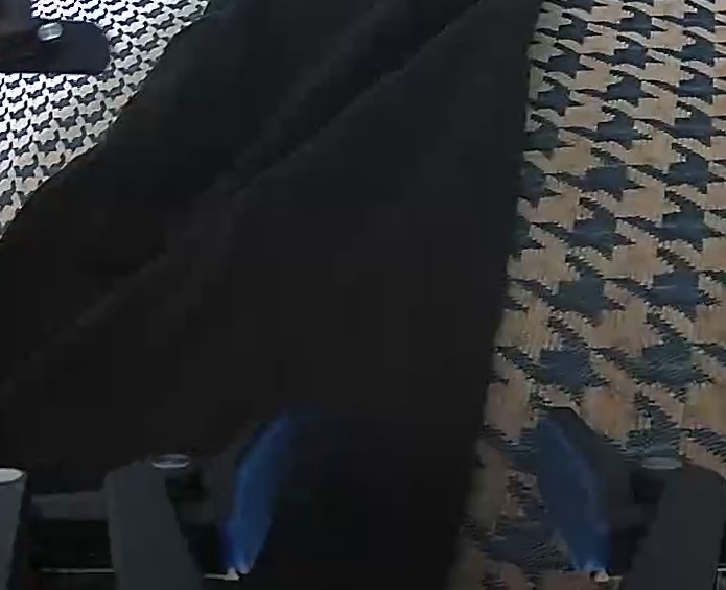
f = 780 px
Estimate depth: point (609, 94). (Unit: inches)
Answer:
about 8.9 inches
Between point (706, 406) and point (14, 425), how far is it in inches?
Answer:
about 7.2 inches
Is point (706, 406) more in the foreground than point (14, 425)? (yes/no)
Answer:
yes
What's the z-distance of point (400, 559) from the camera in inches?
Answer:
about 5.8 inches
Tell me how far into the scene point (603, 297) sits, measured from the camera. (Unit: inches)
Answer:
about 7.0 inches
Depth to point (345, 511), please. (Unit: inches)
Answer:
about 6.4 inches
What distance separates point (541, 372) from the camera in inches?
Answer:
about 6.8 inches
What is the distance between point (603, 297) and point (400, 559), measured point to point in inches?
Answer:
about 3.1 inches
